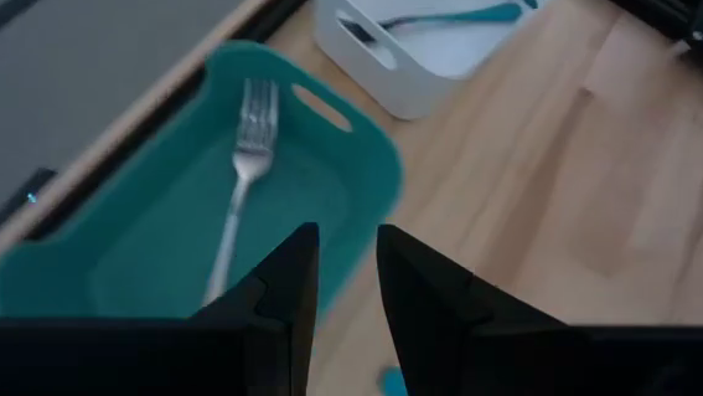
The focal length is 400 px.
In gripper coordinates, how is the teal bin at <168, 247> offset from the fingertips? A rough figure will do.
left: 0.11 m, then down: 0.08 m, then forward: 0.14 m
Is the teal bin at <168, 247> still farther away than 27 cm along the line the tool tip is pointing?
no
